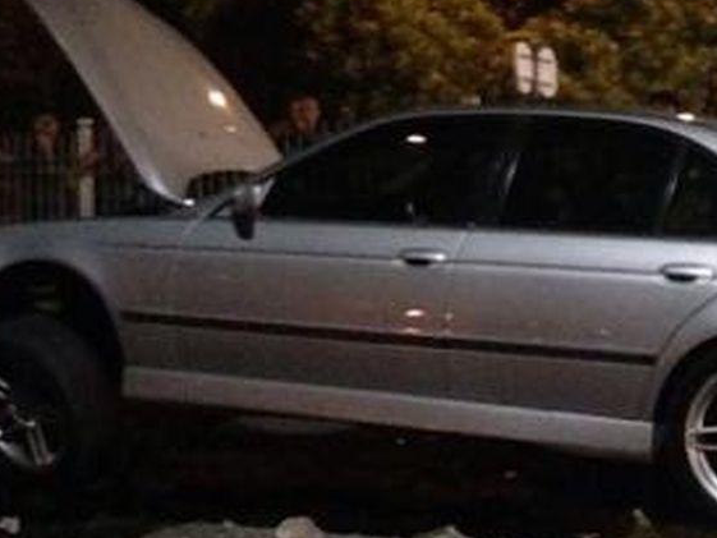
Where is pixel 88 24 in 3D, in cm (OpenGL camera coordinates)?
(-102, 92, -878)

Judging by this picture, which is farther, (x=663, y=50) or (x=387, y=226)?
(x=663, y=50)

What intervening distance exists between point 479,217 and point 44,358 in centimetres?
168

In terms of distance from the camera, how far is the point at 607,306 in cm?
745

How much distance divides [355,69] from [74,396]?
1676 cm

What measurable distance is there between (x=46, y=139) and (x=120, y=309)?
8030 mm

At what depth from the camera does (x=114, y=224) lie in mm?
8371

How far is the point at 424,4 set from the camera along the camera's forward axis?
78.1 ft

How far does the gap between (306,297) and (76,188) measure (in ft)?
26.3

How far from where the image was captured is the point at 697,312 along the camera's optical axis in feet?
24.1

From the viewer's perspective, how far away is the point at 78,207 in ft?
51.3

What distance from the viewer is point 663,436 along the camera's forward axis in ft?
24.5

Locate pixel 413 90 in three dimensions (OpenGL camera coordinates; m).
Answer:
(0.54, 1.77, -22.97)

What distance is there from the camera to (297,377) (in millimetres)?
7977

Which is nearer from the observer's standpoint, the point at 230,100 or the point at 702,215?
the point at 702,215

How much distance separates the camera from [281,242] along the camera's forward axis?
26.3ft

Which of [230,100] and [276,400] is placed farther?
[230,100]

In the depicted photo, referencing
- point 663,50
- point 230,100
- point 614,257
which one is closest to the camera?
point 614,257

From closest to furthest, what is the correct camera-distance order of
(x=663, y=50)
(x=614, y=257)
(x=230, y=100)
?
(x=614, y=257)
(x=230, y=100)
(x=663, y=50)

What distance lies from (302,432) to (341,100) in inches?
635

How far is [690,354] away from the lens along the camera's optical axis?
24.3 ft

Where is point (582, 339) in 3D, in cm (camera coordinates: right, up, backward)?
(72, -23, -748)

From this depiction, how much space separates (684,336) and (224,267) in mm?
1677
